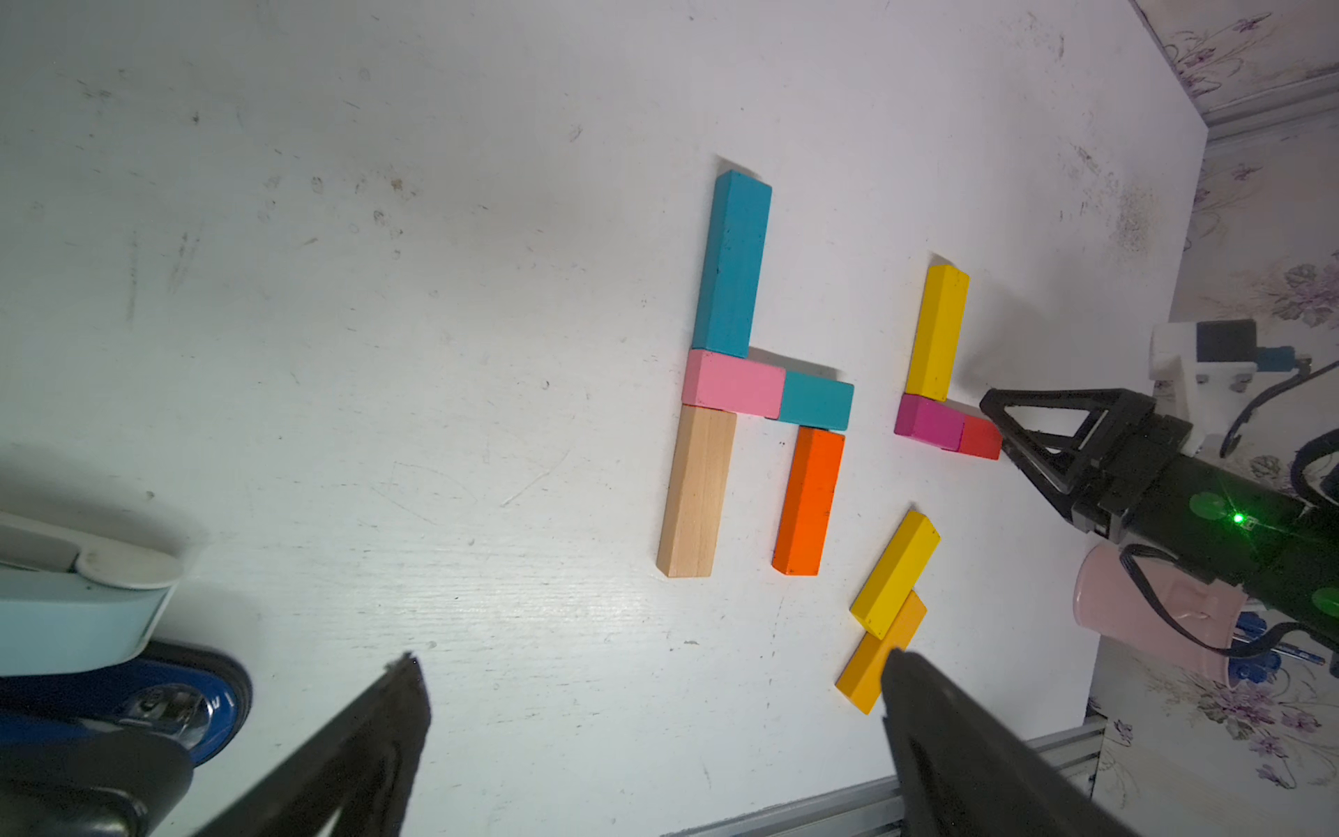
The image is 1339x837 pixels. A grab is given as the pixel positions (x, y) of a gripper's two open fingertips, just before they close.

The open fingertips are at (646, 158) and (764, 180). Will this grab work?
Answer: No

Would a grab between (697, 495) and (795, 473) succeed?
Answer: No

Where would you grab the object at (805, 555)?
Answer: [[764, 460], [777, 329]]

